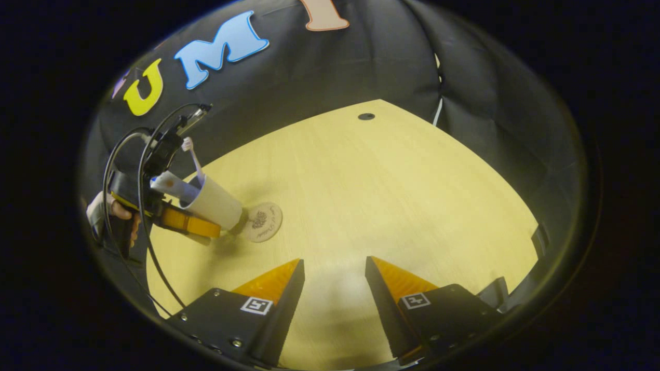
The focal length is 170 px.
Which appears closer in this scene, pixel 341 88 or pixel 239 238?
pixel 239 238

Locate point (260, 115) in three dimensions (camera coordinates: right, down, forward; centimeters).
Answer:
(-25.5, -29.3, 53.0)

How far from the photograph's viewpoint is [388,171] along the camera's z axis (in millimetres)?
320

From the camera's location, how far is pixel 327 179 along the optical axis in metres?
0.346

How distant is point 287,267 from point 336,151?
33.8 centimetres

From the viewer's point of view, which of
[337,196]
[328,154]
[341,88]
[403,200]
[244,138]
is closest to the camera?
[403,200]

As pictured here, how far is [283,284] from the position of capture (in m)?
0.095

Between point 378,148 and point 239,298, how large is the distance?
0.397m

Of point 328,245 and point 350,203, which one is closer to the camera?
point 328,245

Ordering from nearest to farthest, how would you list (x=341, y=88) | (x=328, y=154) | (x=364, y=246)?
(x=364, y=246), (x=328, y=154), (x=341, y=88)

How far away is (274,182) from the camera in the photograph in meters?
0.381

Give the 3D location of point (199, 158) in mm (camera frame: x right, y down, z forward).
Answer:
(-593, -144, 576)

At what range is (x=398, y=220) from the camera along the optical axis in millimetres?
245

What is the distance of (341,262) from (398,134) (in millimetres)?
373

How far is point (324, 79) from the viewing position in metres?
0.475

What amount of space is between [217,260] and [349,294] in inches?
10.90

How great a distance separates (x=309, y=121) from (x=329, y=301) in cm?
60.6

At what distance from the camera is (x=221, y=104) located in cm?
44.1

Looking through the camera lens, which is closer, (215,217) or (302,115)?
(215,217)

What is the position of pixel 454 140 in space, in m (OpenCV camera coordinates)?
(0.326, -0.136, 0.335)

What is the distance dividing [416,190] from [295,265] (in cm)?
24.8

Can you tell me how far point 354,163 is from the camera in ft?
1.185

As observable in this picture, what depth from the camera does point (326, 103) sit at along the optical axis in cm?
55.8
